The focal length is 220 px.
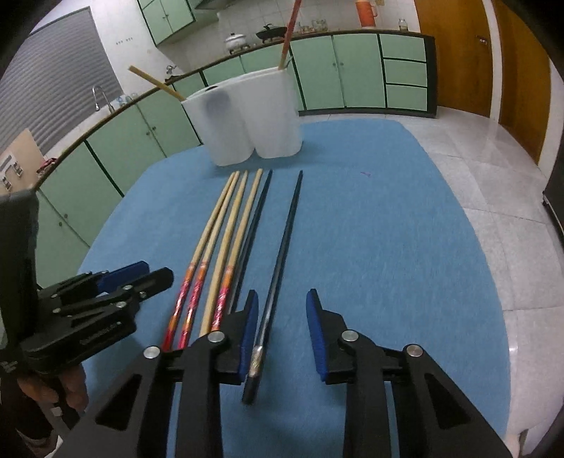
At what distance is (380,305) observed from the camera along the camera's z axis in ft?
0.431

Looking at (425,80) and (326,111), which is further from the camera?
(326,111)

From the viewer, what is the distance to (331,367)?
0.200 ft

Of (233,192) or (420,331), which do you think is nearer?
(420,331)

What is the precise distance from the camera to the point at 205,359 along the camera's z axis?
0.204 ft

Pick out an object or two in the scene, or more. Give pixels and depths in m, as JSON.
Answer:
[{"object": "two-compartment holder", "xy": [246, 119], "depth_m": 0.250}]

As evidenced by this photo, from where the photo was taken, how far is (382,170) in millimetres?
221

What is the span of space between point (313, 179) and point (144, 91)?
2.414 m

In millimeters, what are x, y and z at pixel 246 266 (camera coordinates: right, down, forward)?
(-30, 23, 184)

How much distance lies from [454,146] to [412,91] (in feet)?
2.020

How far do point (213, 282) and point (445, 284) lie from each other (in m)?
0.183

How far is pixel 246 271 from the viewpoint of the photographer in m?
0.180

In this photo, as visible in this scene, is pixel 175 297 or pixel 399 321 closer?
pixel 399 321

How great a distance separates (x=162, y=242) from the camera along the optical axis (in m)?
0.239

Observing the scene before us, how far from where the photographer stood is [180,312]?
0.539ft

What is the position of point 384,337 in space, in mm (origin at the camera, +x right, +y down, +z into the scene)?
(65, 62, 117)

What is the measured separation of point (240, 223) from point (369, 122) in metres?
0.286

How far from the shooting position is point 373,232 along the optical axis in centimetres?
17.2
